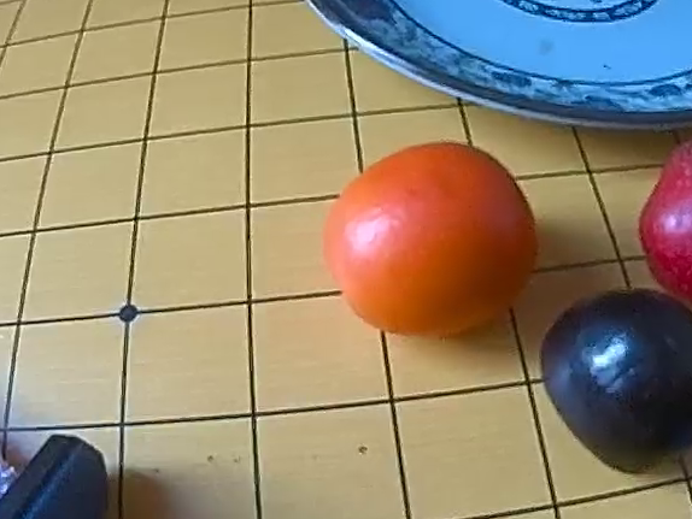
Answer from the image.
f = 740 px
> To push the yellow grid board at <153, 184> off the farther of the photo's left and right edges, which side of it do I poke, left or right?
Left.
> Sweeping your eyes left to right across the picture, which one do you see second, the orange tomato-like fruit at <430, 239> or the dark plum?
The dark plum.
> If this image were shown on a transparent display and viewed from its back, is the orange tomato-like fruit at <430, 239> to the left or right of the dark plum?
Right.
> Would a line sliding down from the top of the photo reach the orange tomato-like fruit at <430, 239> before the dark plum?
Yes.
